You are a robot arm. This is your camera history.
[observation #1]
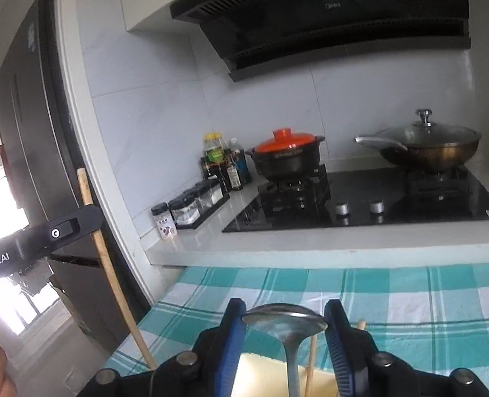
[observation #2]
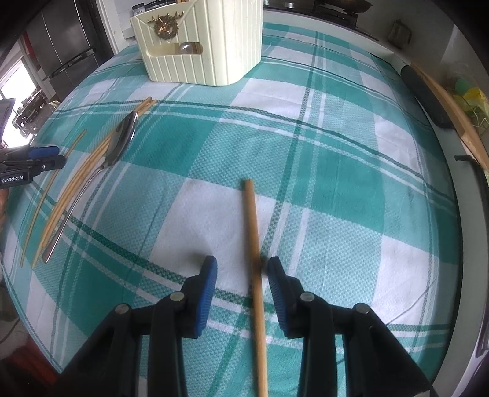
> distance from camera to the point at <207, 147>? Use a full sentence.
Looking through the camera, the point at <207, 147> is about 16.3 centimeters away.
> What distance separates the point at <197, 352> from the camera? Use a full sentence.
The range from the camera to the point at <197, 352> is 10.2 centimeters.
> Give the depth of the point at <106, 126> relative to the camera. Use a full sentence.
The camera is separated from the point at <106, 126> by 18.9 centimeters.
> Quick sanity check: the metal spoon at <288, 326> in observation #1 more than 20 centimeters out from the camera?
Nope
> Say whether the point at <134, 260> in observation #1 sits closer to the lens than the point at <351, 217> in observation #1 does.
Nope
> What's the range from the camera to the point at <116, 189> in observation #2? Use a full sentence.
Along the camera's viewing axis, the point at <116, 189> in observation #2 is 15.1 centimeters out.
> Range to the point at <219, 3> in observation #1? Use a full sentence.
Along the camera's viewing axis, the point at <219, 3> in observation #1 is 69.9 centimeters out.
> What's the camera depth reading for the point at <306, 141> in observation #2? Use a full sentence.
The point at <306, 141> in observation #2 appears at a camera distance of 16.6 centimeters.
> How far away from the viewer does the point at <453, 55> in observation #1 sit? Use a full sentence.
From where the picture was taken, the point at <453, 55> in observation #1 is about 68.7 centimeters away.
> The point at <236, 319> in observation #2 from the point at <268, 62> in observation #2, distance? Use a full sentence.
The distance separating the point at <236, 319> in observation #2 and the point at <268, 62> in observation #2 is roughly 34.7 centimeters.
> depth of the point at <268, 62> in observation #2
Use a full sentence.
From the lens, the point at <268, 62> in observation #2 is about 23.5 centimeters away.
